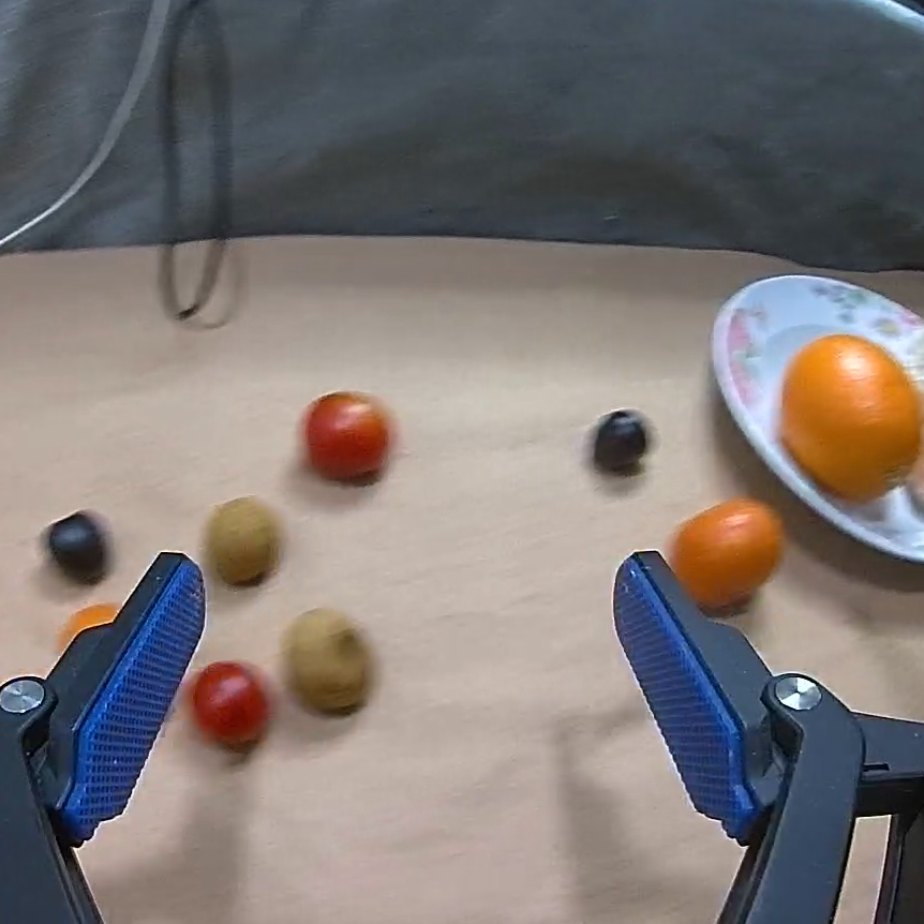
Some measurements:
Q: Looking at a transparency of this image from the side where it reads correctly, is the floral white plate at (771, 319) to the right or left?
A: right
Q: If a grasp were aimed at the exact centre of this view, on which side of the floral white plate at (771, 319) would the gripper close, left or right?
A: left
